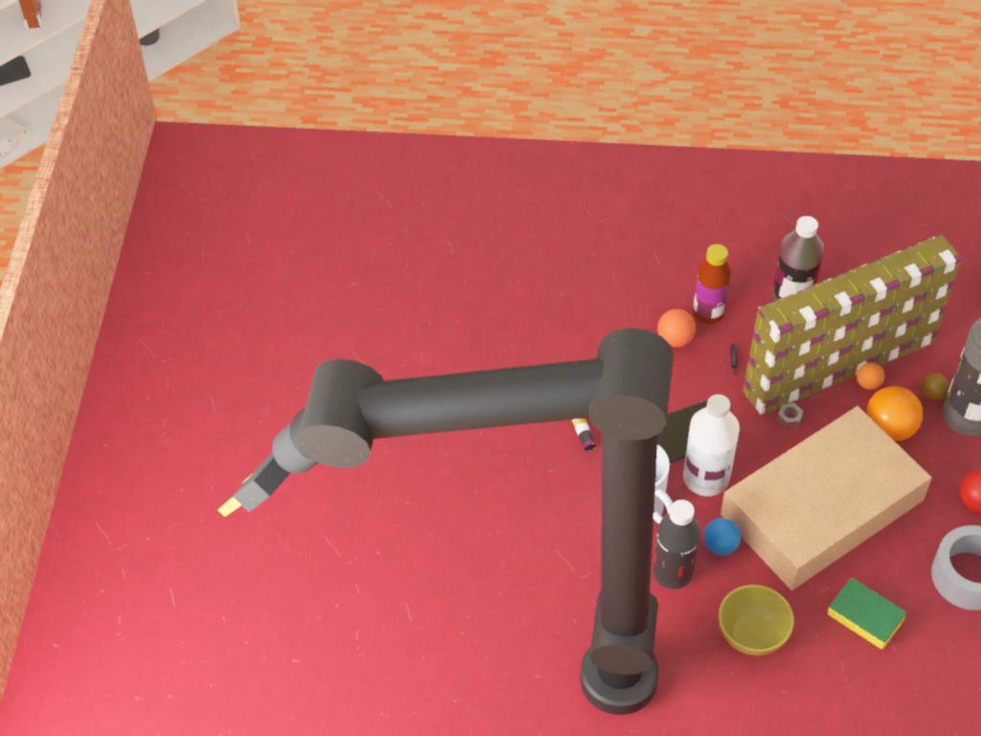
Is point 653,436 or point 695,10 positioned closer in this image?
point 653,436

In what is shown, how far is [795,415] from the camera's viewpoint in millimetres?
2523

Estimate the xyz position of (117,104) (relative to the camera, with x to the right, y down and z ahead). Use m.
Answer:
(-0.576, -0.406, 2.663)

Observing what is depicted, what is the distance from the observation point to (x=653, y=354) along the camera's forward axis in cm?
172.6

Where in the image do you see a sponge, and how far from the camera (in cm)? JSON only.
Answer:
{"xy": [866, 612], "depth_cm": 230.6}

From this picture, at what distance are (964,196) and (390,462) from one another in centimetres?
103.9

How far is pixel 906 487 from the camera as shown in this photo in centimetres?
238.0

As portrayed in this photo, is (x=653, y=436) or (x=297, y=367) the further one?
(x=297, y=367)

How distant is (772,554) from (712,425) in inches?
7.68

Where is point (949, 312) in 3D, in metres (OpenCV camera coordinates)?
(0.703, -0.084, 2.638)

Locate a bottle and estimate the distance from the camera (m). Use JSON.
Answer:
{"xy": [676, 546], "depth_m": 2.268}

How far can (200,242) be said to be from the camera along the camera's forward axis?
273.6cm

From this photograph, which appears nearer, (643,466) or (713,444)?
(643,466)

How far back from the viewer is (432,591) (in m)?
2.359

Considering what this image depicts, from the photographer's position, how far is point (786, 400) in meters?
2.526

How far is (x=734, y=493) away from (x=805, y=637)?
0.715 ft

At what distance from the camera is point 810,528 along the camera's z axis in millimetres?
2342

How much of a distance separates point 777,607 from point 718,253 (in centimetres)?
53.7

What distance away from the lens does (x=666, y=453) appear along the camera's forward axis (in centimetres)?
248.0
